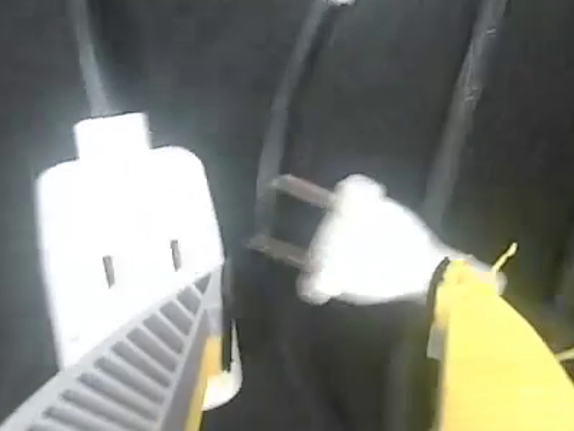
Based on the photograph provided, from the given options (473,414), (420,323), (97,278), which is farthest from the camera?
(420,323)

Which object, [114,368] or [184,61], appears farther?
[184,61]

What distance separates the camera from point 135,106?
5.38 inches

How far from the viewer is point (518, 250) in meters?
0.148

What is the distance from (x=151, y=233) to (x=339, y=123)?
0.046m

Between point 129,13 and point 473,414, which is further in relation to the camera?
point 129,13

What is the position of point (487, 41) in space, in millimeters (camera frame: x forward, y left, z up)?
(138, -42, 37)

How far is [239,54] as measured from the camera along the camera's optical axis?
13.6 cm

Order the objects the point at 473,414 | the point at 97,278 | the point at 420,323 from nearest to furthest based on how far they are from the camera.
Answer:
1. the point at 473,414
2. the point at 97,278
3. the point at 420,323

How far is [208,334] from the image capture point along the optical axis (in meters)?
0.114

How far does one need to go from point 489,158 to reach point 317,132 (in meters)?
0.038

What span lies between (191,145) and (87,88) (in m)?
0.024

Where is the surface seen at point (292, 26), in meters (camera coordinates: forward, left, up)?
(0.135, -0.001, 0.039)

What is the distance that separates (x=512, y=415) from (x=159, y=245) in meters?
0.070

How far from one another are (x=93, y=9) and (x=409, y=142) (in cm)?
7.1

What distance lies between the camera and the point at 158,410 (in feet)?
0.306

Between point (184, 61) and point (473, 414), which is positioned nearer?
point (473, 414)

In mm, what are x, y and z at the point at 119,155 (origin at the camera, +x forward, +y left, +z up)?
(127, 32, 12)

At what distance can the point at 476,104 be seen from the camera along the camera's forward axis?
140 mm

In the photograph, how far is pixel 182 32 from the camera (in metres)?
0.134

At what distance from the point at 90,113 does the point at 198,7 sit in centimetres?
3.1

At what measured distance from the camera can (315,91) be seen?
13.8 centimetres

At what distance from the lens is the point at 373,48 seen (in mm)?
137
